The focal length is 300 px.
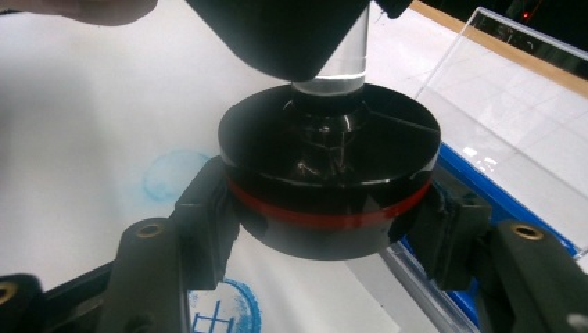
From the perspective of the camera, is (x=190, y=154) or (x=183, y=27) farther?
(x=183, y=27)

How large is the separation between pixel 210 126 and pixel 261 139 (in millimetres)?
176

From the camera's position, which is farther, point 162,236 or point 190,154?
point 190,154

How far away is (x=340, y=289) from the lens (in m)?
0.154

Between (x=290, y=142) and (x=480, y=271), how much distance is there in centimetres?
5.2

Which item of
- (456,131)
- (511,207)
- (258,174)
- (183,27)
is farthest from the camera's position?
(183,27)

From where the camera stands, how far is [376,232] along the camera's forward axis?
65 millimetres

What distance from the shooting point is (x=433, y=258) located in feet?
0.249

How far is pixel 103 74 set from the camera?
10.40 inches

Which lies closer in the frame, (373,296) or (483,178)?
(373,296)

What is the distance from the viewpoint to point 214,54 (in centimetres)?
30.2

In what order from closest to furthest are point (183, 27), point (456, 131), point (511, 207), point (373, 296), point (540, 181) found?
point (373, 296), point (511, 207), point (540, 181), point (456, 131), point (183, 27)

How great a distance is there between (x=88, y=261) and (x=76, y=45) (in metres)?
0.243

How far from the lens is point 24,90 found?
240mm

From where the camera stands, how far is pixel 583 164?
238mm

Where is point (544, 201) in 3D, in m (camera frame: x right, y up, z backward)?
(0.174, -0.025, -0.208)

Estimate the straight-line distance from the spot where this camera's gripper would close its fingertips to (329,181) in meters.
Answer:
0.056

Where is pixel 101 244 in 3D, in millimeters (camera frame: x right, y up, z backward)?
(-102, -42, -159)

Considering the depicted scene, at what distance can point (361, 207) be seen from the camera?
6.1cm

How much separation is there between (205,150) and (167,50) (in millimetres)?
152

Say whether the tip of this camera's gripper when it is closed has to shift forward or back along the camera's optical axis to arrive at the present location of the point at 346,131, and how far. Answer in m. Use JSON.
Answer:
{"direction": "back", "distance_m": 0.046}

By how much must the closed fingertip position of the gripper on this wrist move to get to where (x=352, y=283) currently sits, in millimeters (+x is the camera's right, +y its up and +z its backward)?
(22, -55, -44)

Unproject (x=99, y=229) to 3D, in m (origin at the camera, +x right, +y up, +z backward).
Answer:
(-0.107, -0.035, -0.165)

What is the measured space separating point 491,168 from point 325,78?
220mm

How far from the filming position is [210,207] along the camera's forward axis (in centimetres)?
6.9

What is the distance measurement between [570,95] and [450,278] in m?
0.361

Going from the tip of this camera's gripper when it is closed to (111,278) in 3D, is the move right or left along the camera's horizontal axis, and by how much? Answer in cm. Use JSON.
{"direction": "left", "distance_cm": 4.1}
